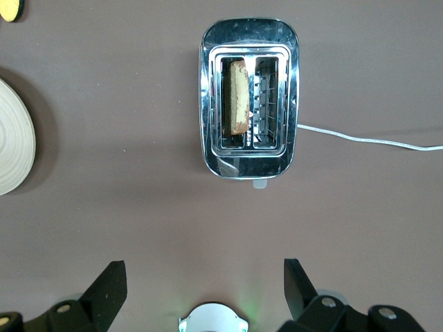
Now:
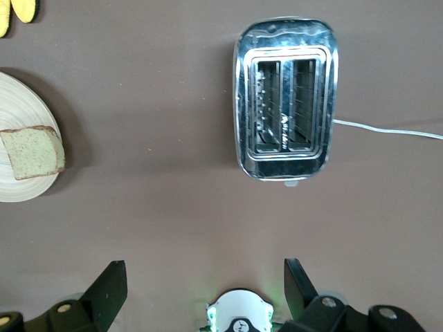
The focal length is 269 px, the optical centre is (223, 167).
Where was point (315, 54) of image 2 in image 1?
[278, 52]
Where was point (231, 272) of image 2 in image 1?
[204, 283]
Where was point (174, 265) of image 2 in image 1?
[145, 273]
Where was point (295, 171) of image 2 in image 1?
[260, 169]
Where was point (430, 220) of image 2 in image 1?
[408, 234]
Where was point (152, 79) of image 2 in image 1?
[129, 81]
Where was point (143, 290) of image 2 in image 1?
hidden
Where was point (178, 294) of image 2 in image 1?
[149, 305]
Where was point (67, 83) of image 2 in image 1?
[46, 81]
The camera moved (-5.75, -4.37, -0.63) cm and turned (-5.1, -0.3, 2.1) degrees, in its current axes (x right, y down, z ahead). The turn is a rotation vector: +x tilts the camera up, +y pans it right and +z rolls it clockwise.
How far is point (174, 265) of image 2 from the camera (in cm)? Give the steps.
In image 1: (145, 273)
Lens distortion: small
Without the rotation = (145, 273) rotated by (5.1, 0.3, -2.1) degrees = (152, 249)
Disparity in x = 152 - 174 = -22 px
Pixels from centre = 152 - 223 = -71 px
Depth = (focal length * move right - pixels from centre * move ahead) / disparity = (269 * (-5.75) - (-71) * (-0.63)) / (-22) = (-1546.75 - 44.73) / (-22) = -1591.48 / (-22) = 72.3 cm
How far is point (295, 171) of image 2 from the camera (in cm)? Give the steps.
In image 1: (260, 169)
Lens distortion: small
Without the rotation = (260, 169) rotated by (5.1, 0.3, -2.1) degrees = (261, 144)
Disparity in x = 261 - 295 = -34 px
Pixels from centre = 261 - 223 = 38 px
Depth = (focal length * move right - pixels from centre * move ahead) / disparity = (269 * (-5.75) - 38 * (-0.63)) / (-34) = (-1546.75 - (-23.94)) / (-34) = -1522.81 / (-34) = 44.8 cm
